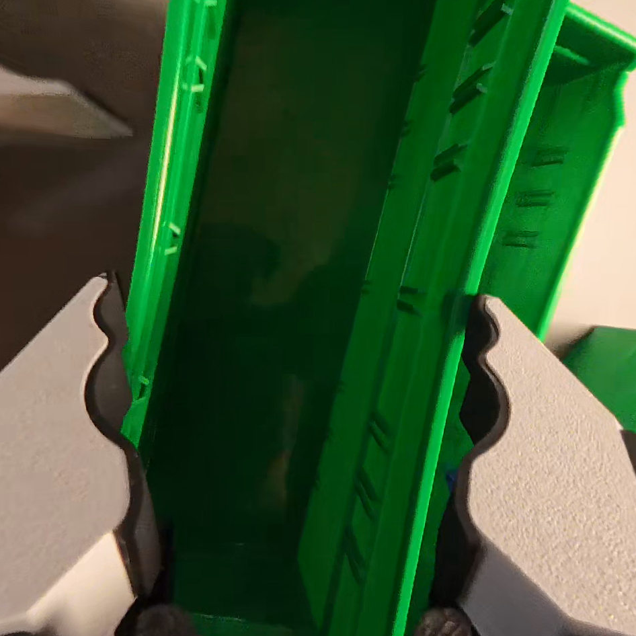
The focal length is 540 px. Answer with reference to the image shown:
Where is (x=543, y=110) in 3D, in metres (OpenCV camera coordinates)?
(0.129, -0.118, 0.318)

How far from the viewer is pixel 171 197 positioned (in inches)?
5.57

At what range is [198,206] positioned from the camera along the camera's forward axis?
0.218 m

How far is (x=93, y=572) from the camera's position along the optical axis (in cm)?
6.4

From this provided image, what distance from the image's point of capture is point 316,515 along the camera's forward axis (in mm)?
238

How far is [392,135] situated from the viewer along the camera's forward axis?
233mm

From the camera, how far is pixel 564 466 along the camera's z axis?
82mm

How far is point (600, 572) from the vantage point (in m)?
0.067

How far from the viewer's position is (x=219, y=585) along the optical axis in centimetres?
22.9

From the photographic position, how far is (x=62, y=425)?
0.276 feet

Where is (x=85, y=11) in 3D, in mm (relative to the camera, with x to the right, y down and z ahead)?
(-124, -162, 289)
